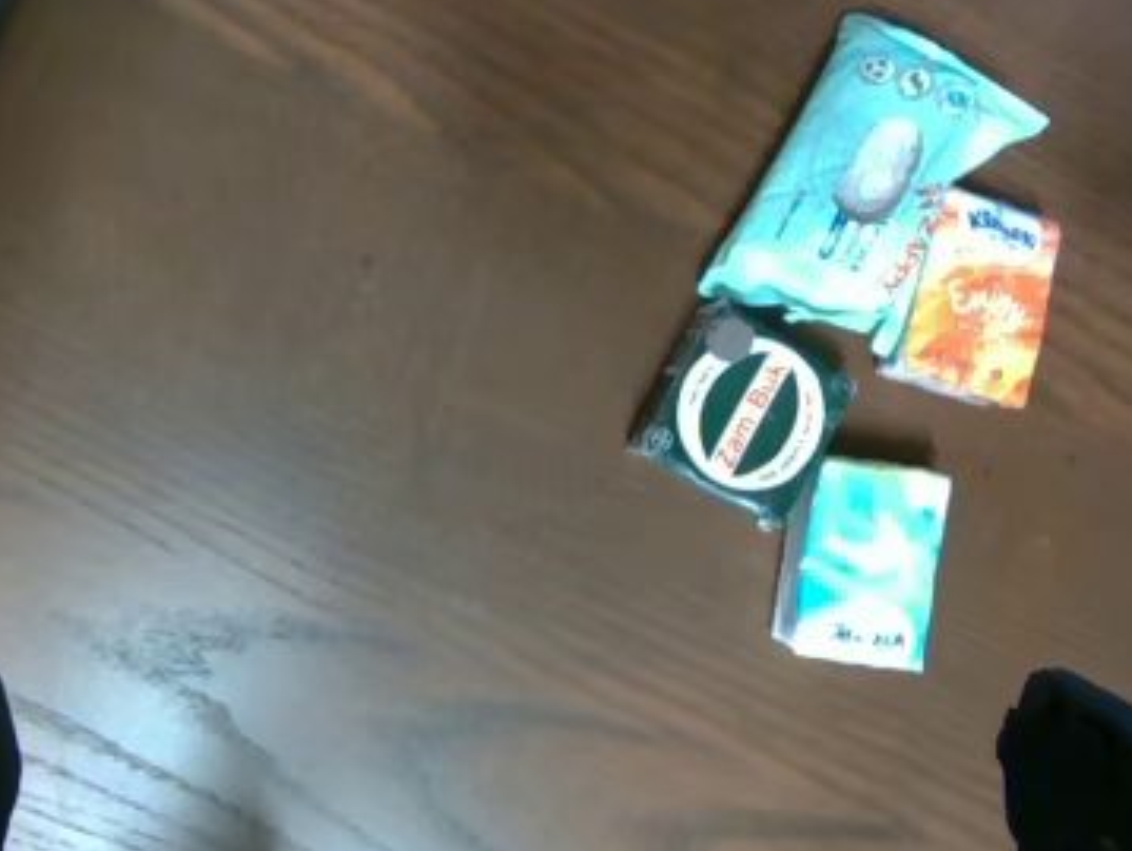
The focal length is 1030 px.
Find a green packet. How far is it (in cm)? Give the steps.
Pixel: (750, 400)
Edge pixels: (664, 367), (819, 458)
Span in the image = √((819 - 664)² + (458 - 367)²) = 180 px
Actual span ≈ 6.7 cm
Distance from the camera = focal length × actual span / span in the image = 1030 × 6.7 / 180 = 38.3 cm
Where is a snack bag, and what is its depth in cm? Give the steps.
Pixel: (969, 352)
Edge pixels: (951, 395), (1016, 210)
Span in the image = √((1016 - 951)² + (395 - 210)²) = 196 px
Actual span ≈ 7.5 cm
Distance from the camera = focal length × actual span / span in the image = 1030 × 7.5 / 196 = 39.4 cm
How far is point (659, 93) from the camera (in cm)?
40.1
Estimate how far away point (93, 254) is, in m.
0.376
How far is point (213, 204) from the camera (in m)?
0.381
